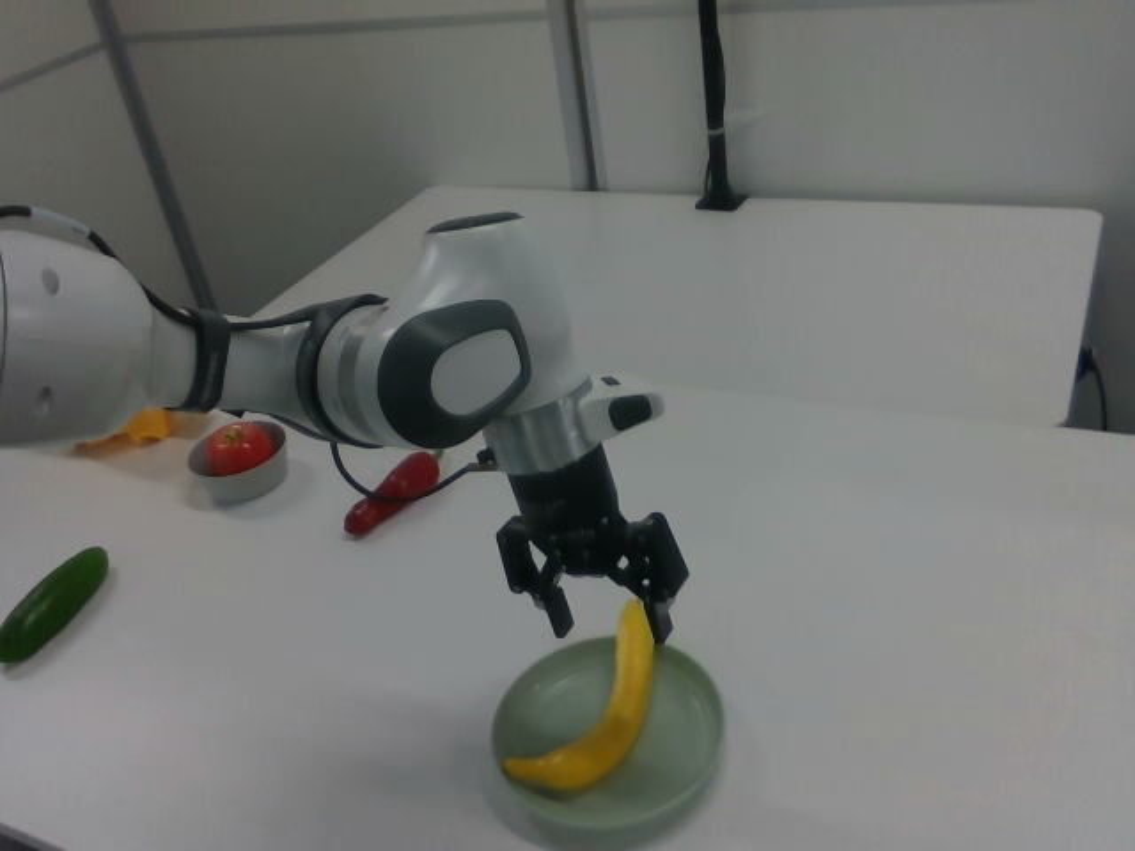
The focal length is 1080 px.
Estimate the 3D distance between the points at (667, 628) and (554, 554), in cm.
10.3
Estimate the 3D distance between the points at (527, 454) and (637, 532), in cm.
10.5
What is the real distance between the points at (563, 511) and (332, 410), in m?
0.18
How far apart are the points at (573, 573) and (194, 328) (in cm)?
33.3
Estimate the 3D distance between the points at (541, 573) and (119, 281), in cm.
40.6
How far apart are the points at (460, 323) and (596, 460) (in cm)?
16.4
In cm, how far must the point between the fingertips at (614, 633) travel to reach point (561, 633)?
4.5
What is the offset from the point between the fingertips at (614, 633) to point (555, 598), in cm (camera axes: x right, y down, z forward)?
-4.6, -2.6, 1.2
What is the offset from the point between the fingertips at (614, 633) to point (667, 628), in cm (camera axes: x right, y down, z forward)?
3.8, -1.2, -3.9
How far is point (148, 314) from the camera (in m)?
0.55
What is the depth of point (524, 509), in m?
0.79
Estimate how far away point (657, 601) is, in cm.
80.0
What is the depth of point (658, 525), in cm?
78.4
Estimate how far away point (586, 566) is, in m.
0.82
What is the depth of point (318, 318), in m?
0.73
